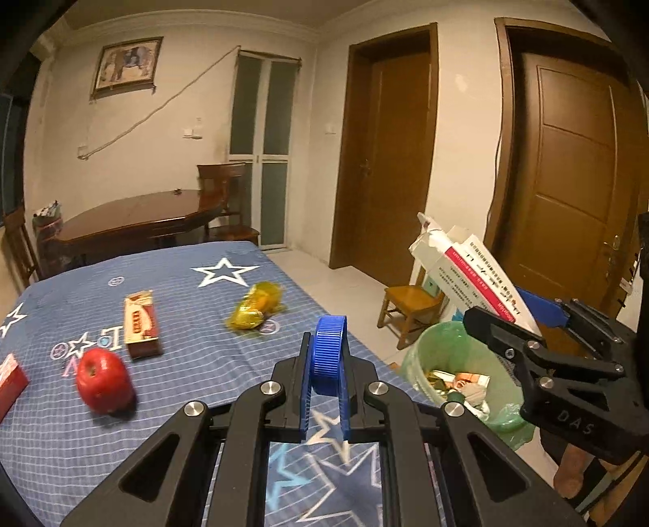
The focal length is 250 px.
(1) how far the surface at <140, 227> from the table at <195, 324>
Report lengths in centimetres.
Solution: 79.8 cm.
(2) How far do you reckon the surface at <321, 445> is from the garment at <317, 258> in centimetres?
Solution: Garment not visible.
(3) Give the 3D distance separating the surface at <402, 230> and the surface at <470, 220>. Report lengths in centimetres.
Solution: 69.2 cm.
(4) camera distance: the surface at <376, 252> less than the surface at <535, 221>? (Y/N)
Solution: N.
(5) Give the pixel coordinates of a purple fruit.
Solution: No purple fruit in view.
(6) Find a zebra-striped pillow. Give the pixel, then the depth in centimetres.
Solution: Zebra-striped pillow not visible.
